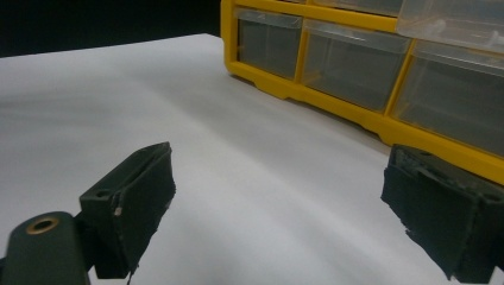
the storage box seen at (354, 57) breadth: 4.2 inches
nearer the camera, the storage box seen at (354, 57) or the organiser seen at (270, 30): The storage box
